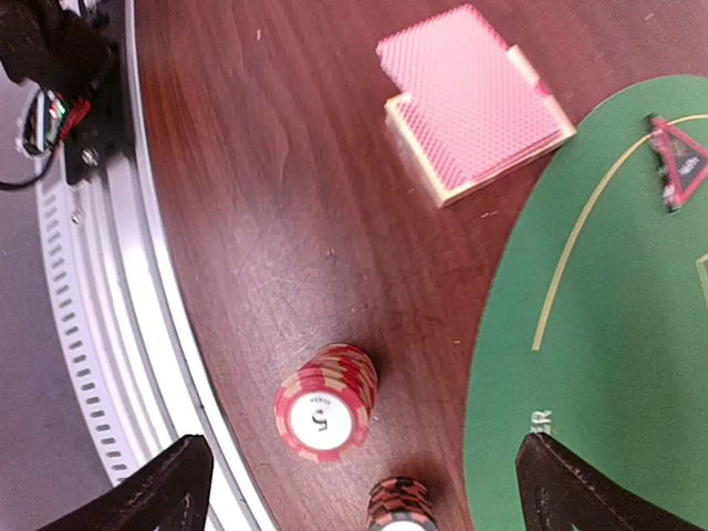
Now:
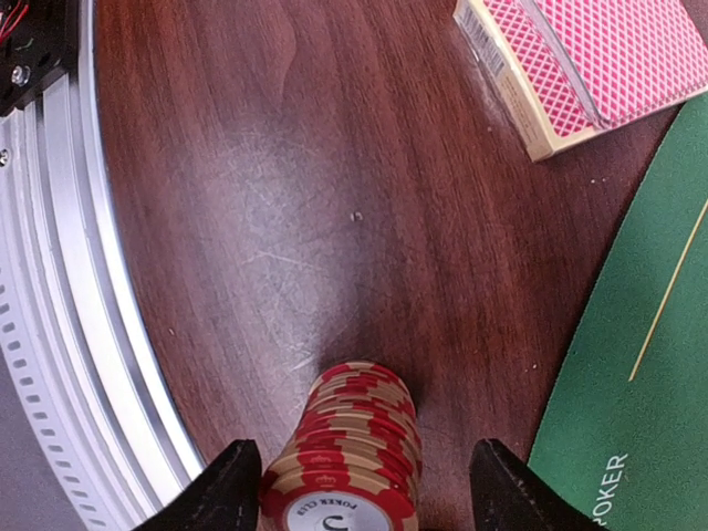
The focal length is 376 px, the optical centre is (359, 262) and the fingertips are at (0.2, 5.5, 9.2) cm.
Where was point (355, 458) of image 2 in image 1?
[328, 372]
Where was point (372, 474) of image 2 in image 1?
[338, 381]
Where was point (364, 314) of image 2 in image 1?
[339, 313]
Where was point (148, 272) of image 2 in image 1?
[196, 295]
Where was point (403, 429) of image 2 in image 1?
[359, 368]
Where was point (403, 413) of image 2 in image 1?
[362, 363]
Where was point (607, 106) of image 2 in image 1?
[472, 167]
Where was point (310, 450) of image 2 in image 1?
[302, 369]
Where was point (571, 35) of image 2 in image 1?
[448, 127]
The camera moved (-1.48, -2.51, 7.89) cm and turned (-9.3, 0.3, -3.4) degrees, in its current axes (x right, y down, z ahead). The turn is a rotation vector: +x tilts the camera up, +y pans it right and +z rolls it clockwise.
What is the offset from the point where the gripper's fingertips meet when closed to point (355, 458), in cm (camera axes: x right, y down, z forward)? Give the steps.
Same point in image 1: (328, 372)
Lens distortion: noticeable, but triangulation still works here
Corrected for the turn = (328, 372) rotated by (9.3, -0.3, 3.4) degrees = (323, 306)
Parallax in y = 306 − 458 = -152 px
Pixels from centre = 306 − 262 = 44 px
Depth = (focal length × move down − pixels from centre × move ahead) ÷ parallax = (376 × (-2.51) − 44 × 7.89) ÷ (-152) = (-943.76 − 347.16) ÷ (-152) = -1290.92 ÷ (-152) = 8.5 cm
Right of the camera ≈ -0.1 cm
Down from the camera ≈ 4.9 cm
From the fingertips = (right, down, depth) − fingertips = (-0.1, 4.9, 8.5) − (0.2, 5.5, 9.2) = (-0.3, -0.6, -0.7) cm
Would closing now pinch that exact spot? yes
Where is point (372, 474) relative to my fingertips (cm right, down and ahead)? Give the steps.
Same point in image 1: (338, 381)
Lens distortion: too large to triangulate
Depth by eye ≈ 7.6 cm
Right of the camera ≈ 0.3 cm
Down from the camera ≈ 4.8 cm
From the fingertips = (right, down, depth) − fingertips = (0.3, 4.8, 7.6) − (0.2, 5.5, 9.2) = (0.1, -0.7, -1.6) cm
Would closing now pinch that exact spot? maybe
